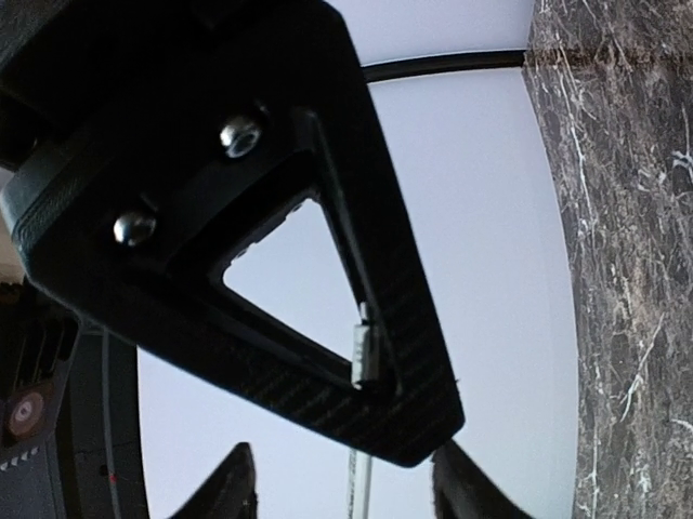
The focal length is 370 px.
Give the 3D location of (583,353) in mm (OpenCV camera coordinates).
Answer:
(391, 147, 490)

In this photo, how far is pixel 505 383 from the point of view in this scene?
0.574 metres

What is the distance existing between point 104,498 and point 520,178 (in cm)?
286.6

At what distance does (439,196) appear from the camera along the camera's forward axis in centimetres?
67.9

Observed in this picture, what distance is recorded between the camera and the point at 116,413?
6.530 feet

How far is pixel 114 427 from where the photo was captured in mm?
1974

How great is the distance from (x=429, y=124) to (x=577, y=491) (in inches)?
29.47

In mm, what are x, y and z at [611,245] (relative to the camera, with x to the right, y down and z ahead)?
(346, -19, 382)

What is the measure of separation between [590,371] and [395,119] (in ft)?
1.985

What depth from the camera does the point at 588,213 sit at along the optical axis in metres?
0.446

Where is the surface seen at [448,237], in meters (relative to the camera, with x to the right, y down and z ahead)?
(0.203, -0.043, 0.657)

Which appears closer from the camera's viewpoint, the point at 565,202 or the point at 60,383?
the point at 60,383

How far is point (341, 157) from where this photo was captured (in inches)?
1.99

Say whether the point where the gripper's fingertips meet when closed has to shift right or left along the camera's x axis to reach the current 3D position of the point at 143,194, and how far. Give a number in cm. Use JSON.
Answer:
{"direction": "left", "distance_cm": 3.1}

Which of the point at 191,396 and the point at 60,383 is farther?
the point at 191,396

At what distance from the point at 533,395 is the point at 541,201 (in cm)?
35.0

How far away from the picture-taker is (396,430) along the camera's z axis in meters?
0.059

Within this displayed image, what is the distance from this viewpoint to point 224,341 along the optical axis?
5.1cm

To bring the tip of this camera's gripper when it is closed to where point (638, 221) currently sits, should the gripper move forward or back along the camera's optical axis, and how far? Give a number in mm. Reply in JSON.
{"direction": "forward", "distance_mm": 216}

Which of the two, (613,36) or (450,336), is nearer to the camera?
(613,36)

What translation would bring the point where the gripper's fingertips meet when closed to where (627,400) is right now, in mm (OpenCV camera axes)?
(348, 115, 239)

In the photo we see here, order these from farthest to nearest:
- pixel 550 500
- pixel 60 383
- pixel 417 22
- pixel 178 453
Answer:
pixel 178 453
pixel 417 22
pixel 550 500
pixel 60 383

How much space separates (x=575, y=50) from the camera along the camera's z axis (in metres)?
0.372

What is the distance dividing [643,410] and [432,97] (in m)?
0.691

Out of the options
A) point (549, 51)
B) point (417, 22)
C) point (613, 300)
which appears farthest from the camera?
point (417, 22)

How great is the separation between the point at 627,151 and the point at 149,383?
0.994 metres

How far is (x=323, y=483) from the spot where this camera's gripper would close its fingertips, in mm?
654
